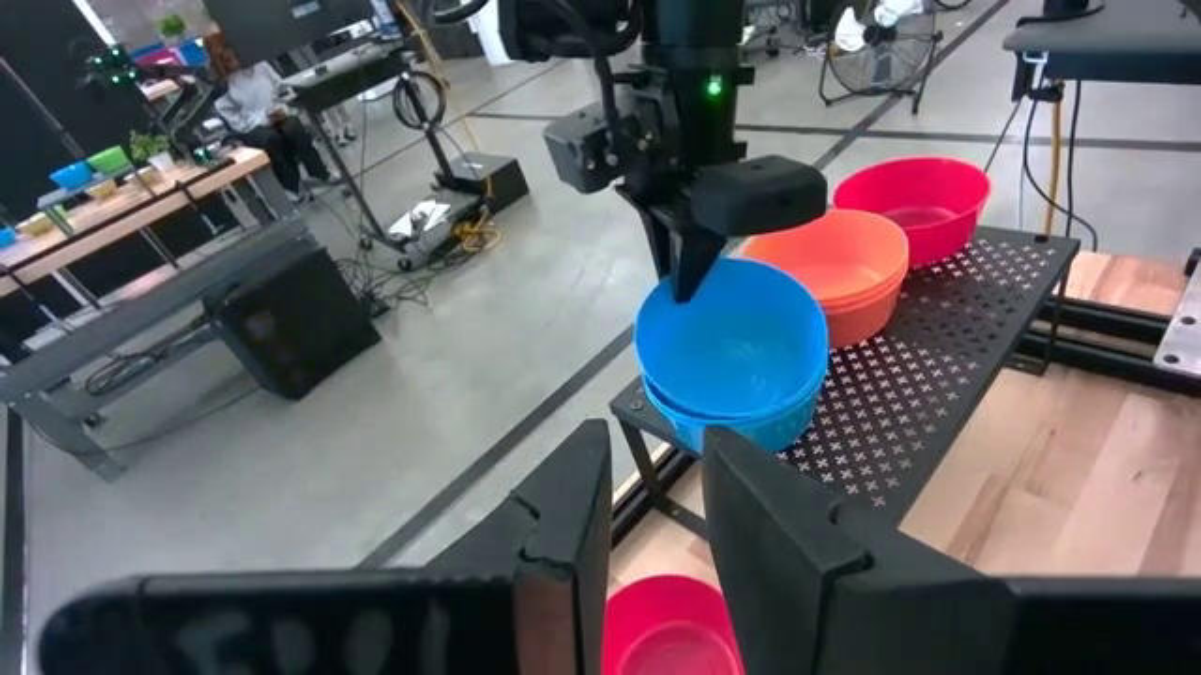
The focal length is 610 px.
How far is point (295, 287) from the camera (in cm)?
240.0
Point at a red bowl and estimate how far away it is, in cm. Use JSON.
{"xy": [924, 190], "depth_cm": 53.7}
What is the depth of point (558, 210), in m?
3.21
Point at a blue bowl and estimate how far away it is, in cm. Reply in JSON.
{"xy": [732, 347], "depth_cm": 43.7}
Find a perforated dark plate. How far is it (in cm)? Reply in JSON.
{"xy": [911, 377], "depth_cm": 40.5}
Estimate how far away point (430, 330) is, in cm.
264.8
